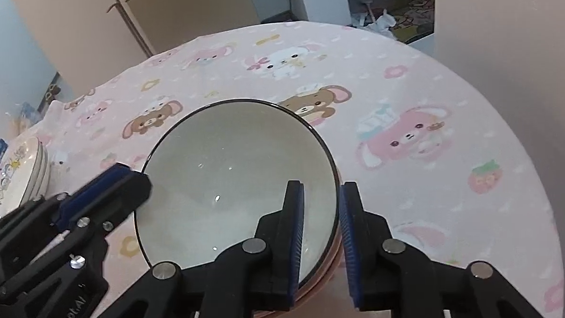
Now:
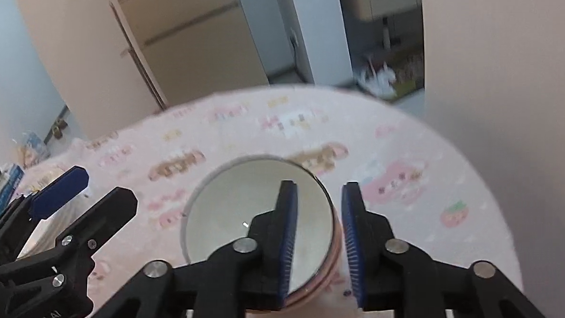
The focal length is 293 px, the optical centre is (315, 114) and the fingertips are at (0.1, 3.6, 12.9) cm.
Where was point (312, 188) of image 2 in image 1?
[306, 143]
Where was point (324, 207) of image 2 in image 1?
[323, 169]
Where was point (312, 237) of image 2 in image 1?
[312, 211]
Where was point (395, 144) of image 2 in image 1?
[409, 88]
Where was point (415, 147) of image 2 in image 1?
[433, 91]
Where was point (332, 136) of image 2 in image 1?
[331, 77]
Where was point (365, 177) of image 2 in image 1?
[374, 127]
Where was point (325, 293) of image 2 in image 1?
[330, 282]
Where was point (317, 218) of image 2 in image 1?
[313, 189]
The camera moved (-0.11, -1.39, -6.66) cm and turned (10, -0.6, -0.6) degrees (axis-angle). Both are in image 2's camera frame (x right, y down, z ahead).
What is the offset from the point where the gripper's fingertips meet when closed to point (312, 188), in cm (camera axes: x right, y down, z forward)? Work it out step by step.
Match in image 1: (306, 143)
Lens distortion: small
Without the rotation = (306, 143) rotated by (-10, 0.6, 0.6) degrees = (308, 196)
Parallax in y = 196 - 188 = 8 px, too small to triangulate
Depth ~ 21.2 cm
Right of the camera = (x - centre x) * depth / focal length = (312 - 315) * 21.2 / 293 = -0.2 cm
Down from the camera = (y - centre y) * depth / focal length = (188 - 114) * 21.2 / 293 = 5.4 cm
From the fingertips = (right, down, depth) - fingertips = (-0.2, 5.4, 21.2) - (0.1, 3.6, 12.9) = (-0.3, 1.8, 8.3) cm
Between the fingers? no
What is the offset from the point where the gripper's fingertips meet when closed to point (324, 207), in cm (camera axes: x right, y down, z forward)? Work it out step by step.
Match in image 1: (323, 169)
Lens distortion: too large to triangulate
Depth ~ 20.2 cm
Right of the camera ~ 0.7 cm
Down from the camera ~ 6.6 cm
From the fingertips = (right, down, depth) - fingertips = (0.7, 6.6, 20.2) - (0.1, 3.6, 12.9) = (0.6, 3.0, 7.3) cm
Between the fingers? no
